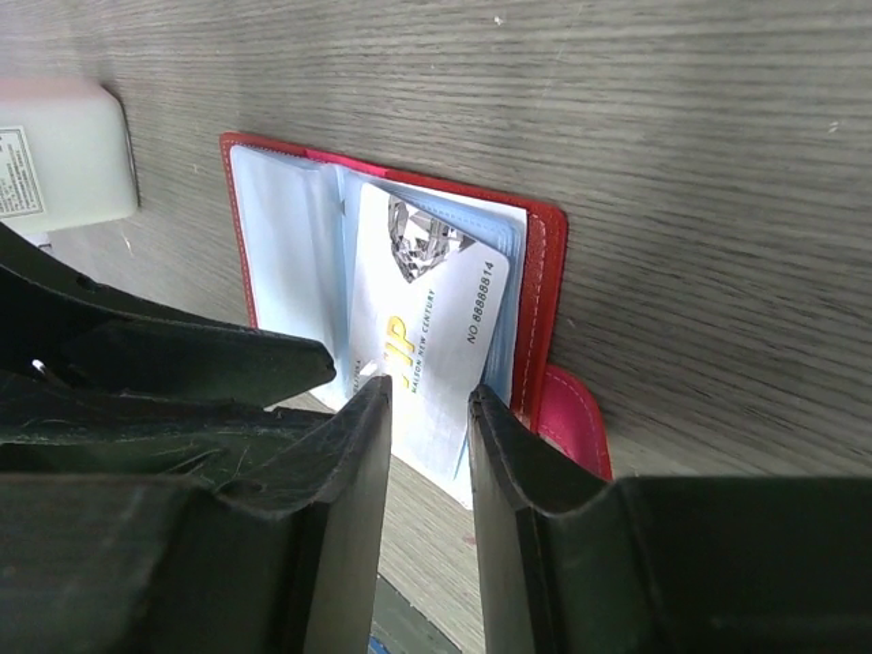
Cropping away the lower part of the picture bit by bit, which of the white bottle at 64,150 or the pale credit card at 428,282 is the last to remain?
Answer:
the white bottle
If the arm picks up objects in order from the left of the image to the right, which does it grab first, the pale credit card at 428,282 or the white bottle at 64,150?
Answer:
the white bottle
Starting at the pale credit card at 428,282 in the picture, which horizontal direction leads toward the white bottle at 64,150, left or right?
Answer:
left
